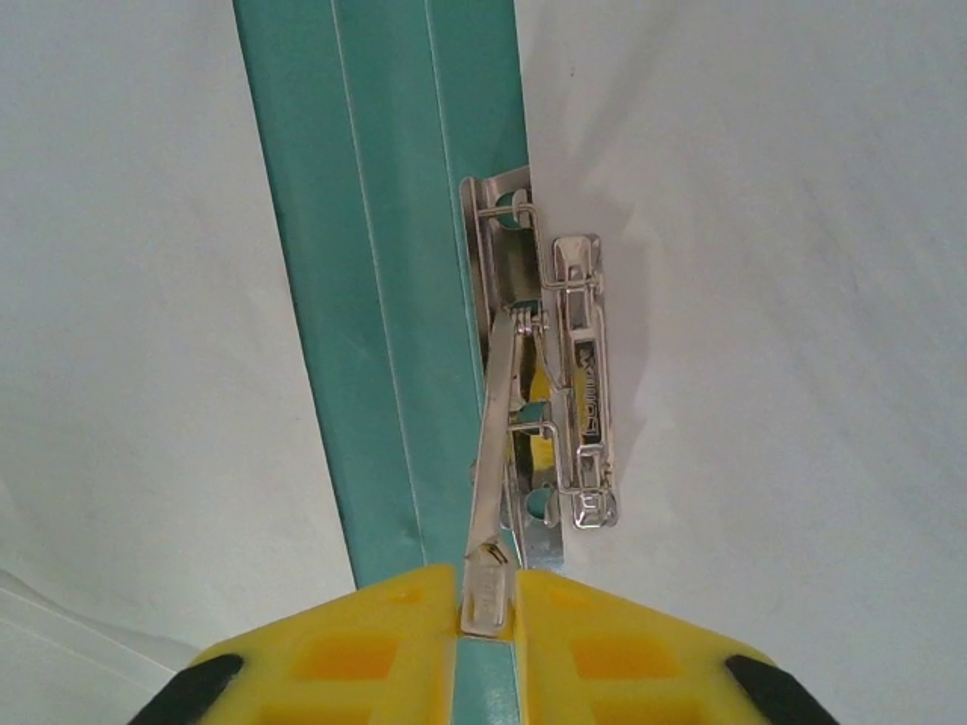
Prompt: A point further along the ray from the open teal-green paper folder seen at (378, 302) past the metal clip seen at (564, 378) lies on which side of the metal clip seen at (564, 378), right or left?
a) left
b) right
Response: b

Prompt: If someone meant to list the metal clip seen at (564, 378) and the open teal-green paper folder seen at (378, 302) from left to right but mistakenly went right to left, which would they name first, the open teal-green paper folder seen at (378, 302) or the metal clip seen at (564, 378)?
a) the metal clip
b) the open teal-green paper folder
Response: a

